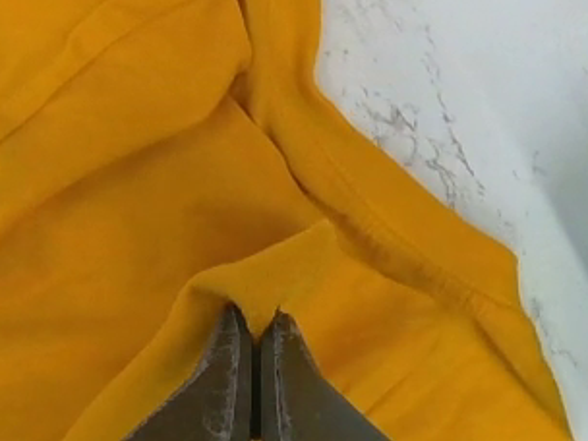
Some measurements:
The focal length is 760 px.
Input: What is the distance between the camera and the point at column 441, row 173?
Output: 27.7 cm
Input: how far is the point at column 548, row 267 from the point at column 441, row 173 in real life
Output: 5.3 cm
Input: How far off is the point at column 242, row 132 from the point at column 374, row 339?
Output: 8.3 cm
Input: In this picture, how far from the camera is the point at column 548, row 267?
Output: 28.1 cm
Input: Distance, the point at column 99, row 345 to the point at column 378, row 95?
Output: 13.1 cm
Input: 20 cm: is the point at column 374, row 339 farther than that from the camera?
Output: Yes
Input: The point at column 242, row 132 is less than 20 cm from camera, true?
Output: No
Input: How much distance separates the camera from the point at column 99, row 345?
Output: 24.2 cm
